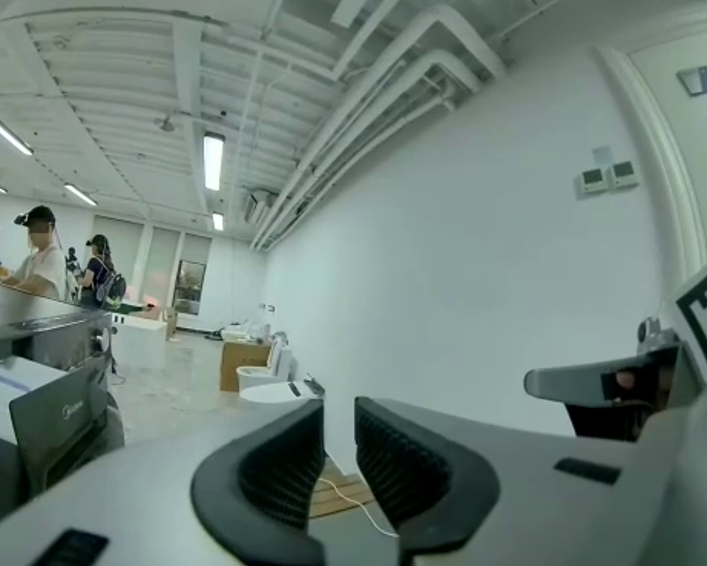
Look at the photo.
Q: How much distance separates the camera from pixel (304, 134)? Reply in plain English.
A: Pixel (304, 134) lies at roughly 2.035 metres from the camera.
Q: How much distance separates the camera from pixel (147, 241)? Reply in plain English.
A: Pixel (147, 241) lies at roughly 4.103 metres from the camera.
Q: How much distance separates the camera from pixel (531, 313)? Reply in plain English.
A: Pixel (531, 313) lies at roughly 0.716 metres from the camera.
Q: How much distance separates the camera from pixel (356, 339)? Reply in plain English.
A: Pixel (356, 339) lies at roughly 1.635 metres from the camera.
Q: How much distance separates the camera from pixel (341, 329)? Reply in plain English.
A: Pixel (341, 329) lies at roughly 1.853 metres from the camera.
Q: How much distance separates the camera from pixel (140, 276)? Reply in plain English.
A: Pixel (140, 276) lies at roughly 4.034 metres from the camera.
